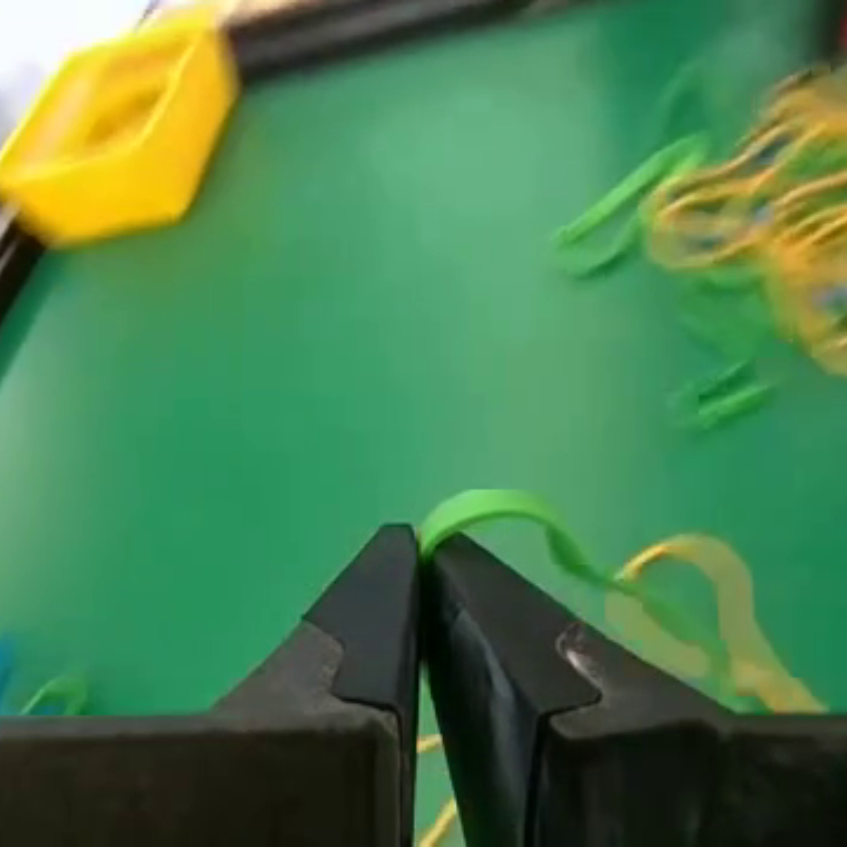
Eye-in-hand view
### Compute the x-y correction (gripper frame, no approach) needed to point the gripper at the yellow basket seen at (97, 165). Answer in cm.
Shift 14.3 cm left and 5.0 cm up.

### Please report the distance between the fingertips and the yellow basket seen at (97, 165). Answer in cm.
The yellow basket is 35.9 cm away.

